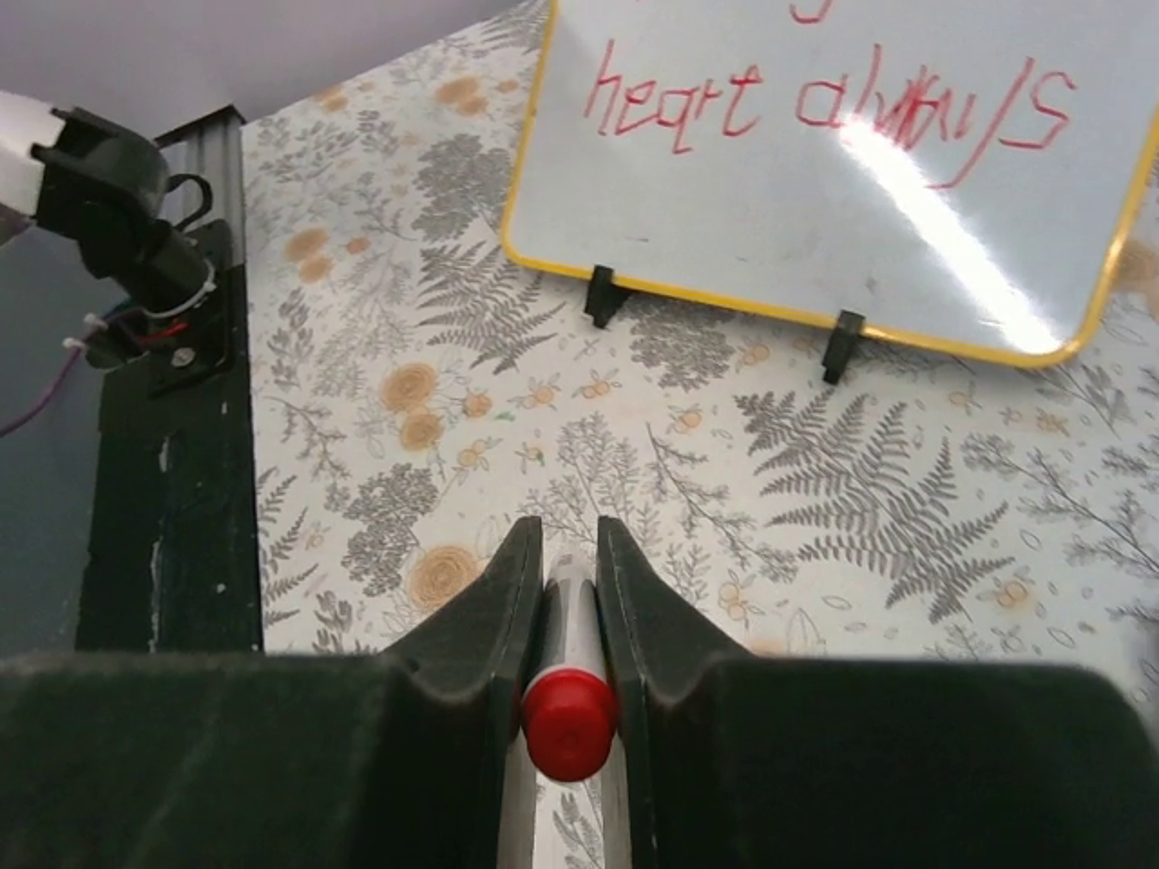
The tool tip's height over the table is 20.4 cm.
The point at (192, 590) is 0.0 cm above the table.
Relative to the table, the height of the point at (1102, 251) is 6.3 cm.
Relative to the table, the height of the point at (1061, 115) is 9.6 cm.
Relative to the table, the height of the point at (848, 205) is 6.4 cm.
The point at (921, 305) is 3.9 cm above the table.
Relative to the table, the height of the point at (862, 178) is 7.2 cm.
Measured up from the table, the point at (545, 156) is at 6.4 cm.
